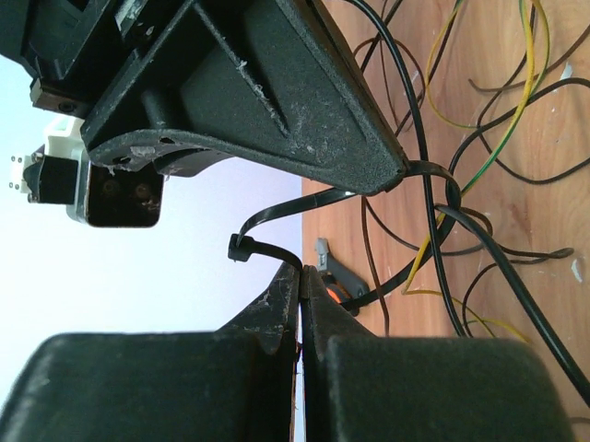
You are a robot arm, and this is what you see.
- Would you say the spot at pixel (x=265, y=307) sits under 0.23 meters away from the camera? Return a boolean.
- True
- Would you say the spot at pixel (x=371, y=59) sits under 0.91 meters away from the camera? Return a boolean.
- True
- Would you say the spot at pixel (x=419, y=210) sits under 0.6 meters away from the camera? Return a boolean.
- True
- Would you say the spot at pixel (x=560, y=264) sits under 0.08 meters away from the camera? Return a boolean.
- False
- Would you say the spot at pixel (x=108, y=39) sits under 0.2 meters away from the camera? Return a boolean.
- True
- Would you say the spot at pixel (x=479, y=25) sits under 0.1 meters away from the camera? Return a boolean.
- False
